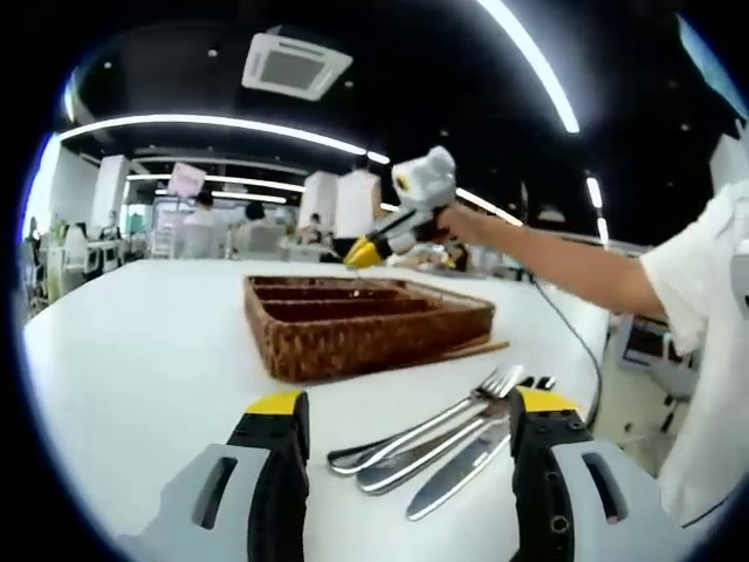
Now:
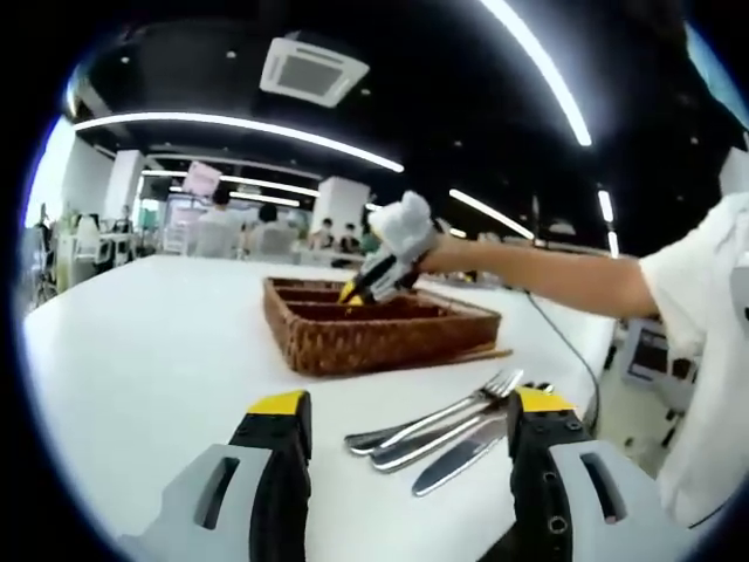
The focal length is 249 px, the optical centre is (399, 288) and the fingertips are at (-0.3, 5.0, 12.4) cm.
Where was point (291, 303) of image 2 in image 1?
[271, 303]
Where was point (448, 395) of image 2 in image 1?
[443, 396]
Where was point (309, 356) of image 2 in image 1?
[289, 360]
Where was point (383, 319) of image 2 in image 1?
[366, 315]
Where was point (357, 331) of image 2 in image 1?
[339, 330]
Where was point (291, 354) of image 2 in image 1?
[269, 358]
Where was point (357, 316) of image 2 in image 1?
[339, 314]
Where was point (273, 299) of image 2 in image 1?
[251, 299]
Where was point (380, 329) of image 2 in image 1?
[364, 327]
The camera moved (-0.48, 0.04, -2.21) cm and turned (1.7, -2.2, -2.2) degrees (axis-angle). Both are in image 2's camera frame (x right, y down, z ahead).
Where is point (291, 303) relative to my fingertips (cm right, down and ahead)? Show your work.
In image 1: (271, 303)
Lens distortion: small
Without the rotation = (271, 303) rotated by (-1.7, 2.2, 2.2) degrees = (282, 305)
Disparity in x = 282 - 291 = -9 px, too small to triangulate
Depth by eye ≈ 27.1 cm
Right of the camera ≈ -12.6 cm
Down from the camera ≈ 1.8 cm
From the fingertips = (right, down, depth) - fingertips = (-12.6, 1.8, 27.1) - (-0.3, 5.0, 12.4) = (-12.3, -3.2, 14.7) cm
Between the fingers? no
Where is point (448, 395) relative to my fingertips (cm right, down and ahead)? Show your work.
In image 1: (443, 396)
Lens distortion: small
Without the rotation = (443, 396) rotated by (-1.7, 2.2, 2.2) degrees = (449, 408)
Disparity in y = 408 - 395 = 13 px
Pixels from centre = 408 - 288 = 120 px
Depth = (focal length × move down - pixels from centre × move ahead) / disparity = (249 × 0.04 - 120 × (-2.21)) / 13 = (9.96 - (-265.2)) / 13 = 275.16 / 13 = 21.2 cm
Right of the camera ≈ 4.5 cm
Down from the camera ≈ 9.8 cm
From the fingertips = (right, down, depth) - fingertips = (4.5, 9.8, 21.2) - (-0.3, 5.0, 12.4) = (4.8, 4.8, 8.8) cm
Between the fingers? no
